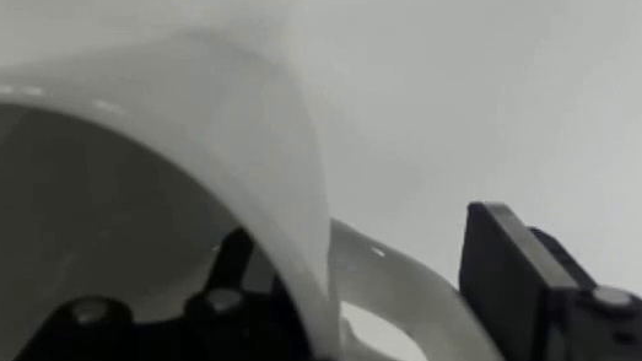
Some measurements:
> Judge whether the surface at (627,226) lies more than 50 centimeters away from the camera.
No
